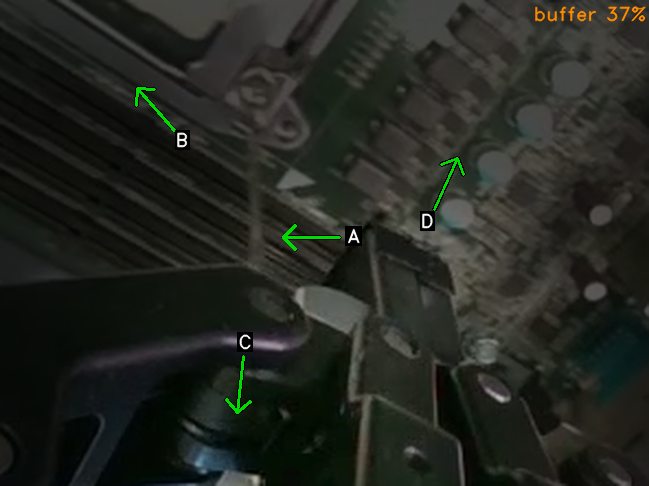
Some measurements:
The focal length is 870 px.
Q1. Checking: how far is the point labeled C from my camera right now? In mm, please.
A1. Maybe 110 millimeters.

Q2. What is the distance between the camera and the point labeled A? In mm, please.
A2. I'd estimate 225 millimeters.

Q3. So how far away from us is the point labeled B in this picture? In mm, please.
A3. 208 millimeters from the camera.

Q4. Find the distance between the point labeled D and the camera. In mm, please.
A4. Depth: 221 millimeters.

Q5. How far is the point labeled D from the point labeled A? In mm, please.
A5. Just about 48 millimeters.

